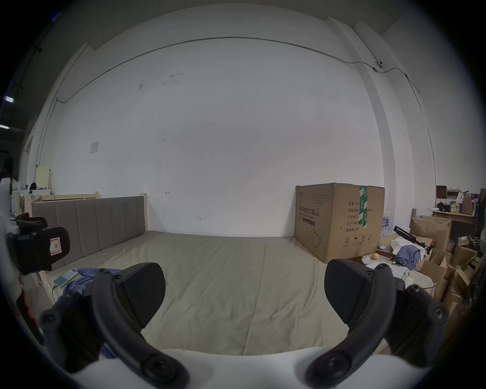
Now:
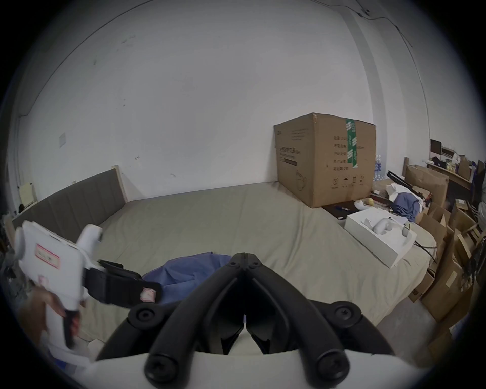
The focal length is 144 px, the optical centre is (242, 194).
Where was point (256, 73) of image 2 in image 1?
[285, 135]
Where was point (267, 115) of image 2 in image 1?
[291, 176]
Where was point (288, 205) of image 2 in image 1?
[304, 260]
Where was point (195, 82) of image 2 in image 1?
[232, 136]
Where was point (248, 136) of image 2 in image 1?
[272, 194]
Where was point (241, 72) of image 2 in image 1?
[272, 133]
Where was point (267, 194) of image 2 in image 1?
[285, 248]
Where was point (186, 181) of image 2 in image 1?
[210, 225]
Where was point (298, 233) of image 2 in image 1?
[313, 283]
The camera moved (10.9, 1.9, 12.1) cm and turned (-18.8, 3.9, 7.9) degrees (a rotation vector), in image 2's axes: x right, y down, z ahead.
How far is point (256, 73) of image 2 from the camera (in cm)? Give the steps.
Same point in image 1: (285, 135)
Lens distortion: too large to triangulate
Depth ≈ 92.3 cm
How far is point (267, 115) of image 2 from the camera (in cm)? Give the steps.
Same point in image 1: (291, 176)
Lens distortion: too large to triangulate
Depth ≈ 106.5 cm
